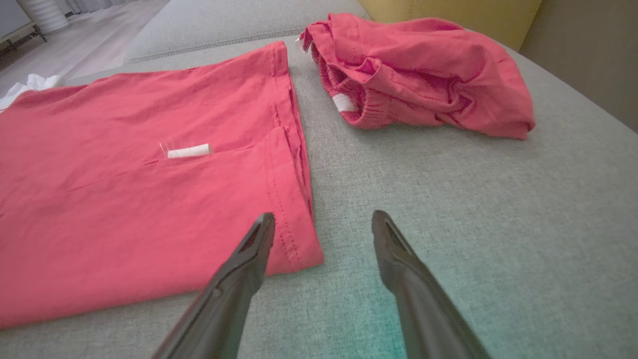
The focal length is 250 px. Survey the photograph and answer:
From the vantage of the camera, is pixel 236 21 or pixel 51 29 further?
pixel 51 29

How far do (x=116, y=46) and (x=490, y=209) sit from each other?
2.369 meters

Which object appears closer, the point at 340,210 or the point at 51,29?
the point at 340,210

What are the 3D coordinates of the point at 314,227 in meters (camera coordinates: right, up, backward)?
(-0.003, -0.016, -0.140)

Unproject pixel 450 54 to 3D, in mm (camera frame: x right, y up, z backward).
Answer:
(80, 88, -146)

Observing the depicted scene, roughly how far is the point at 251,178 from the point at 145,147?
0.307 ft

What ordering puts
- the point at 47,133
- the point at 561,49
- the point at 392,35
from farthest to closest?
the point at 561,49
the point at 47,133
the point at 392,35

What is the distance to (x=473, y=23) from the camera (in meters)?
0.462

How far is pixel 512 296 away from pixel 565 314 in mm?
24

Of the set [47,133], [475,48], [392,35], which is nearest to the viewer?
[475,48]

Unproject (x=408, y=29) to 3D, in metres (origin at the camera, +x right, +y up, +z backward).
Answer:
(0.078, 0.148, -0.210)

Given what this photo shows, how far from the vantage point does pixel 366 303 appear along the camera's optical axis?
117 mm

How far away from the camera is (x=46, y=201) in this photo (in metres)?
0.150

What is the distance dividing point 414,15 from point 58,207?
1.927ft

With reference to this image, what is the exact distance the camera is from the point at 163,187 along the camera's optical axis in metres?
0.150

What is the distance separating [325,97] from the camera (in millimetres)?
212

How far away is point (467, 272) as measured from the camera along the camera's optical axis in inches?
4.79

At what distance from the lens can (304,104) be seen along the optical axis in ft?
0.678

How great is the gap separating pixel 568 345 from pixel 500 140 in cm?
13.0

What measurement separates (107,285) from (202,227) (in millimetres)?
52

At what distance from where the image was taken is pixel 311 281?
124 mm

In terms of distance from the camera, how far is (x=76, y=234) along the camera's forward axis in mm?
137

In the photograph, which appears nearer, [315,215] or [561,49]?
[315,215]
